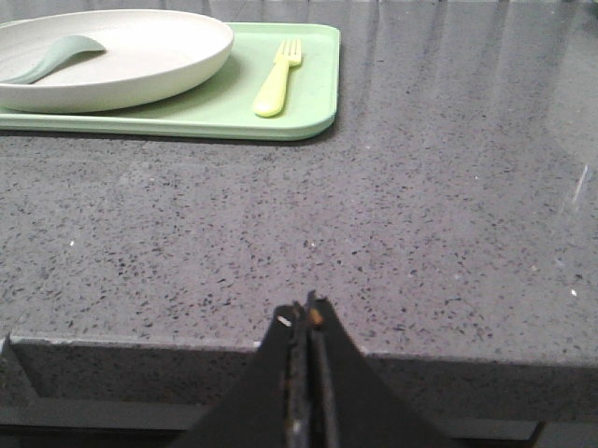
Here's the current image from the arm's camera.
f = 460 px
1. Let me know the depth of the spot at pixel <497, 368>.
16.7 cm
2. I'm checking: the whole fork further than 90 cm from the camera?
No
